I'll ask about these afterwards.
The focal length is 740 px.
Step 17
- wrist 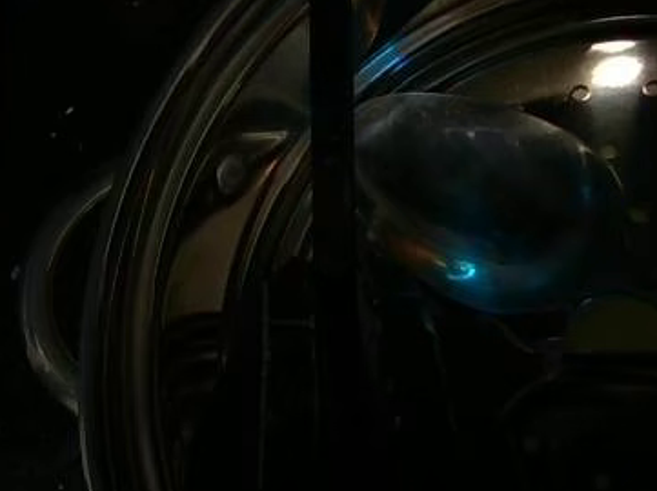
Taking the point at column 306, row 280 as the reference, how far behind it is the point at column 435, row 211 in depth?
6.7 cm
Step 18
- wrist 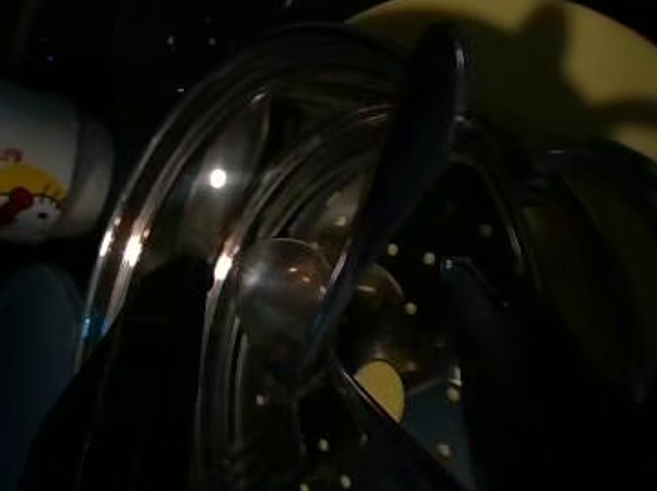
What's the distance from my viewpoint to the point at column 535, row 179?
12.9 cm
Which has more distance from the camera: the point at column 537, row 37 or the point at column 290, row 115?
the point at column 290, row 115
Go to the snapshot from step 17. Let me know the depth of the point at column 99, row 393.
14.6 cm
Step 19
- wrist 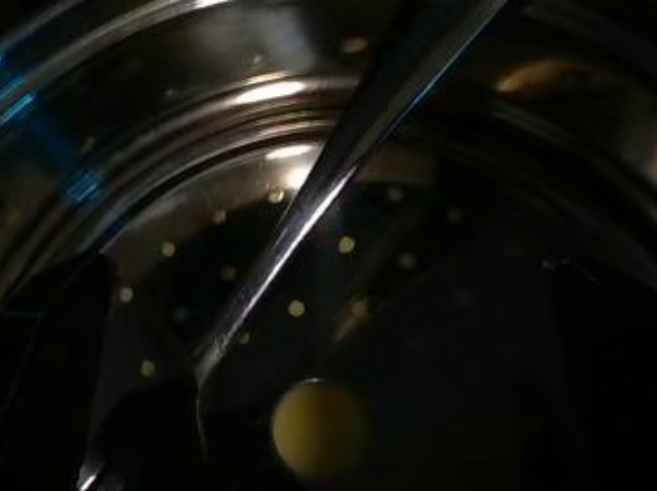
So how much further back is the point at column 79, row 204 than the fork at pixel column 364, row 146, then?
4.6 cm
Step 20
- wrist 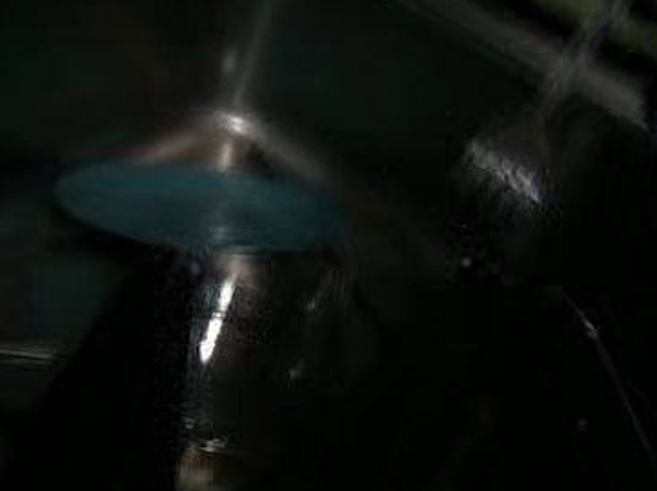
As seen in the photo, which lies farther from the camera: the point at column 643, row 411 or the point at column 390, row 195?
the point at column 390, row 195
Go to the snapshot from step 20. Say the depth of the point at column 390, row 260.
56.5 cm
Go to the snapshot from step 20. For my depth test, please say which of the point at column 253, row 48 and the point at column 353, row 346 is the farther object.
the point at column 253, row 48
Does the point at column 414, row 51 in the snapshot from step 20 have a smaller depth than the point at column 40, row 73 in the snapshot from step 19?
no
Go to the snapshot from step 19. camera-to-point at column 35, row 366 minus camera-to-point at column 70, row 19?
-8.2 cm
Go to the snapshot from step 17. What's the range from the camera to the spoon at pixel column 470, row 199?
16.2 cm
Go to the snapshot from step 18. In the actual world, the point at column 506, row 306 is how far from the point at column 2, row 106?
31.9 cm
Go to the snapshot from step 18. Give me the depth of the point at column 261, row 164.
20.6 cm
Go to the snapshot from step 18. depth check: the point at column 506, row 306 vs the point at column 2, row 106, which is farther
the point at column 2, row 106
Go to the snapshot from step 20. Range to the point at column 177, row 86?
56.3 cm
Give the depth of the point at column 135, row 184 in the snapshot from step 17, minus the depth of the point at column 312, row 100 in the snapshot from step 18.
-3.8 cm
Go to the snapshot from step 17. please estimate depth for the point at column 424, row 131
16.5 cm
